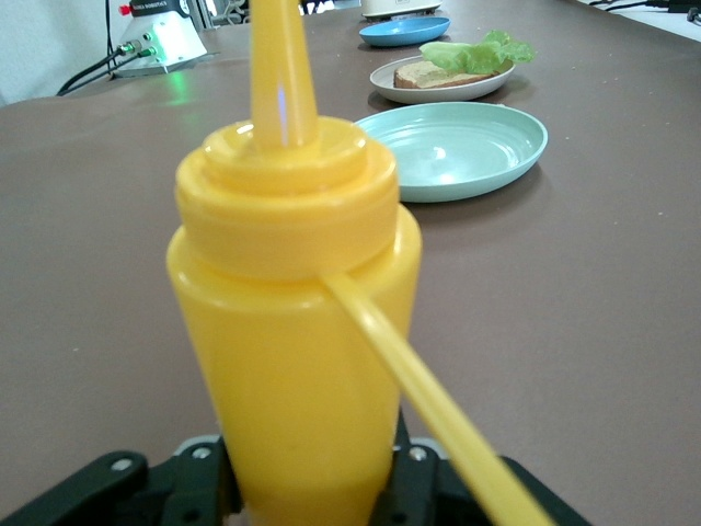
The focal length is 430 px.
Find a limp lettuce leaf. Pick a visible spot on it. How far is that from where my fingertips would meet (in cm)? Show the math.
Where the fingertips would meet: pixel (325, 419), depth ≈ 16.4 cm
Limp lettuce leaf: pixel (478, 59), depth ≈ 55.6 cm
Forward = object depth - fingertip depth = 55.6 - 16.4 = 39.2 cm
Right of the fingertips ≈ 17.6 cm
Down from the fingertips ≈ -33.0 cm
Distance = sqrt(forward^2 + right^2 + down^2) = sqrt(39.2^2 + 17.6^2 + (-33.0)^2) = 54.2 cm
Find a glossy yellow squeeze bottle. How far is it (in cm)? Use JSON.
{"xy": [288, 194], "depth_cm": 6.9}
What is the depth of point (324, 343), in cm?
7.6
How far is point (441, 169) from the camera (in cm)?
38.2
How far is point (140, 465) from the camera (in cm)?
10.8
